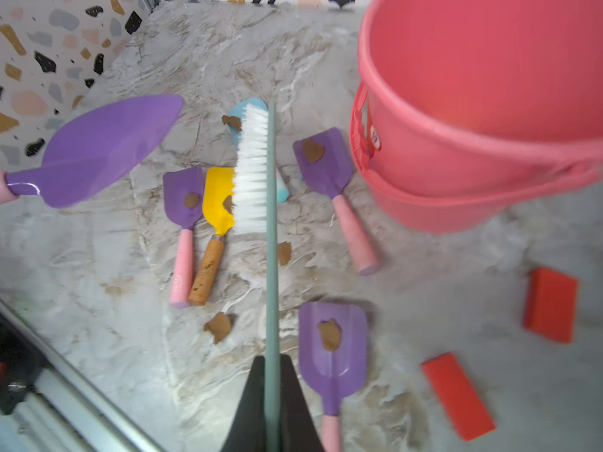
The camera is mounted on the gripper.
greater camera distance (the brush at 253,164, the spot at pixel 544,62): spot at pixel 544,62
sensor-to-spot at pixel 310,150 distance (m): 0.37
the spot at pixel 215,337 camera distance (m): 0.30
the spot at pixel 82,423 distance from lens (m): 0.28
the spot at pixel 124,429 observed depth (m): 0.28
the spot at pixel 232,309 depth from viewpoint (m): 0.31
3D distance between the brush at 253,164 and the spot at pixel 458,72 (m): 0.31
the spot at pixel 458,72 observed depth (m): 0.31
